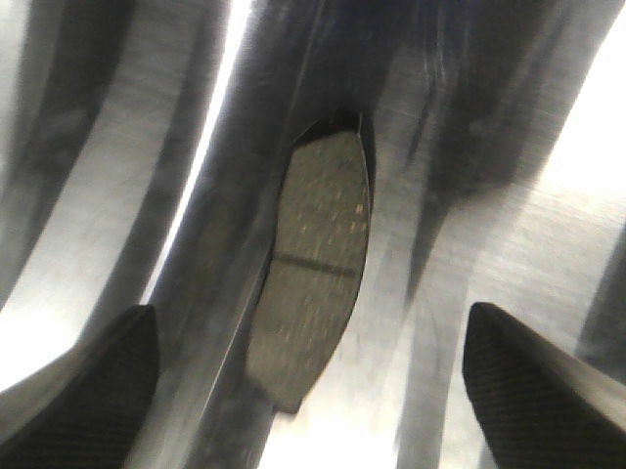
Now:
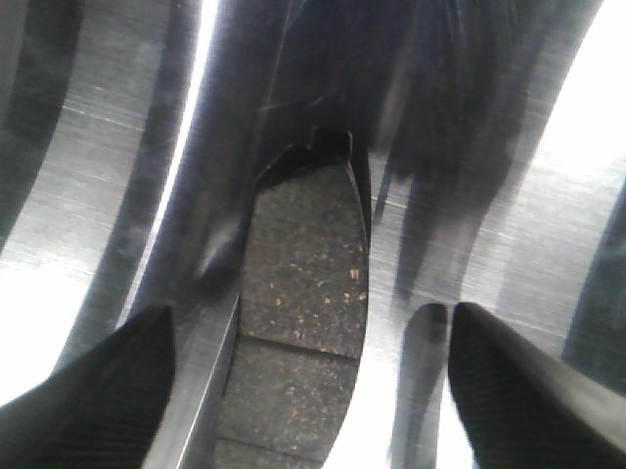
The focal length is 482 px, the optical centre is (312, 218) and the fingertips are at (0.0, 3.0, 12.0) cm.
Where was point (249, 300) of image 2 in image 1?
[282, 229]
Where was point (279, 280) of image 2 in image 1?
[305, 214]
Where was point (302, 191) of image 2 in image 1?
[325, 148]
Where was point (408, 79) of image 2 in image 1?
[401, 77]
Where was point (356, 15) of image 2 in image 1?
[367, 33]
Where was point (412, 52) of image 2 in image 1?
[404, 59]
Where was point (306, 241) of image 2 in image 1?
[326, 185]
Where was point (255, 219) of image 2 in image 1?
[290, 168]
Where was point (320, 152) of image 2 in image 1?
[337, 122]
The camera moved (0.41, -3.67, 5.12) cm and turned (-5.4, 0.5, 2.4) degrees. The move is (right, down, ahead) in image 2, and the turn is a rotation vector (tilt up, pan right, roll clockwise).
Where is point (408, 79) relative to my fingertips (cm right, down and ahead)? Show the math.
In image 1: (401, 77)
Lens distortion: small
Corrected for the turn = (401, 77) rotated by (5.4, -0.5, -2.4) degrees = (392, 23)
Shift in y = 23 - 79 = -56 px
Pixels from centre = 23 - 218 = -195 px
Depth = (focal length * move down - pixels from centre * move ahead) / shift = (482 * (-3.67) - (-195) * 5.12) / (-56) = (-1768.94 - (-998.4)) / (-56) = -770.54 / (-56) = 13.8 cm
Right of the camera = (x - centre x) * depth / focal length = (408 - 312) * 13.8 / 482 = 2.7 cm
Down from the camera = (y - centre y) * depth / focal length = (79 - 218) * 13.8 / 482 = -4.0 cm
From the fingertips = (right, down, depth) - fingertips = (2.7, -4.0, 13.8) - (0.0, 3.0, 12.0) = (2.7, -7.0, 1.8) cm
Between the fingers? no
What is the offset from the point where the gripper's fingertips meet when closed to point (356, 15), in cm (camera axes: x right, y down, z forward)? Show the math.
In image 1: (367, 33)
Lens distortion: small
Corrected for the turn = (367, 33) rotated by (5.4, -0.5, -2.4) degrees = (356, -23)
Shift in y = -23 - 15 = -38 px
Pixels from centre = -23 - 218 = -241 px
Depth = (focal length * move down - pixels from centre * move ahead) / shift = (482 * (-3.67) - (-241) * 5.12) / (-38) = (-1768.94 - (-1233.92)) / (-38) = -535.02 / (-38) = 14.1 cm
Right of the camera = (x - centre x) * depth / focal length = (356 - 312) * 14.1 / 482 = 1.3 cm
Down from the camera = (y - centre y) * depth / focal length = (15 - 218) * 14.1 / 482 = -5.9 cm
From the fingertips = (right, down, depth) - fingertips = (1.3, -5.9, 14.1) - (0.0, 3.0, 12.0) = (1.3, -8.9, 2.1) cm
Between the fingers? no
